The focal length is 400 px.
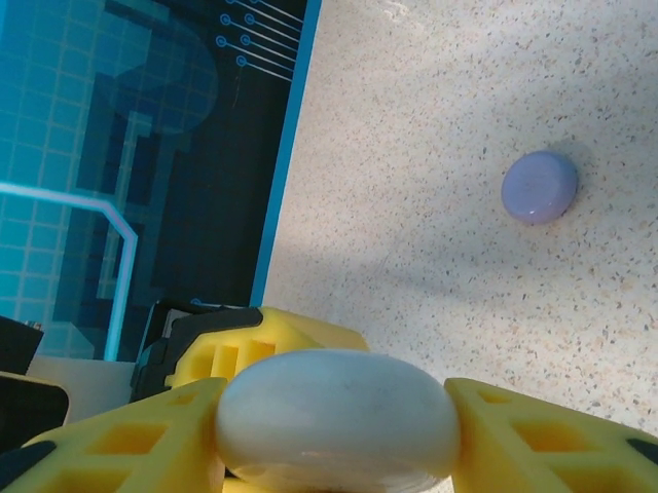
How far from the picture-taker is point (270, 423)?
0.219 feet

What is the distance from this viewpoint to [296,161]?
64.6 centimetres

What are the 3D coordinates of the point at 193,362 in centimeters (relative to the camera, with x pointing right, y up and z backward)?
(-4.0, -3.3, -11.9)

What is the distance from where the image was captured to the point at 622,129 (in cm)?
24.3

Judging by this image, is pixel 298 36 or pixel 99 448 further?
pixel 298 36

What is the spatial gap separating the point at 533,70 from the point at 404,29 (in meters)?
0.20

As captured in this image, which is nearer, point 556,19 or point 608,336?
point 608,336

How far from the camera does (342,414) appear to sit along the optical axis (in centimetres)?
6.6

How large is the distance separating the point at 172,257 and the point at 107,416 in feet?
2.11

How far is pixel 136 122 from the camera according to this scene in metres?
0.63

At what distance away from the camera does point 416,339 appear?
1.184 ft

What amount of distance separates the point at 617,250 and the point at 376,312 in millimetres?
227

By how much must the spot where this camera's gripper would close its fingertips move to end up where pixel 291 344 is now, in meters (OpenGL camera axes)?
(-0.011, 0.011, -0.009)

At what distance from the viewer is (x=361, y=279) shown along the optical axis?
44.7 cm

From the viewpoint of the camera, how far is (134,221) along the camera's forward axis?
2.102 ft

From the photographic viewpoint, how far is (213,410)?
0.08 m

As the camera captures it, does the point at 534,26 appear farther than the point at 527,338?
Yes

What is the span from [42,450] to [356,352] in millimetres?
53

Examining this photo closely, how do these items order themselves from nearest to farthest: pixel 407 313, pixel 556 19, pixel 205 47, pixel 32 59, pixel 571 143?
pixel 571 143
pixel 556 19
pixel 407 313
pixel 32 59
pixel 205 47

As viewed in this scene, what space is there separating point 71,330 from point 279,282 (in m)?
0.33

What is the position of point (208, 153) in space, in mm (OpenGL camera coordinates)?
(-209, 166, -686)

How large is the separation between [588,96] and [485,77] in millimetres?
97

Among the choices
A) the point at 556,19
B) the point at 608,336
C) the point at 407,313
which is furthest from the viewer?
the point at 407,313

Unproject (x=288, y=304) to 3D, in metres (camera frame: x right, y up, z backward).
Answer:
(-0.062, -0.079, -0.590)

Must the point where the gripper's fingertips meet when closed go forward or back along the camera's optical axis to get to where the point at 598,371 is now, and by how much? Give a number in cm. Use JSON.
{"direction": "forward", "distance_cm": 14.0}

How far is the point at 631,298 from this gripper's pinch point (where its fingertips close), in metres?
0.21

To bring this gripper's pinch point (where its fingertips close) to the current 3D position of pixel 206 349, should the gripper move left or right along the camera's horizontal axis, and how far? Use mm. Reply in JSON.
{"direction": "left", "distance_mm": 38}
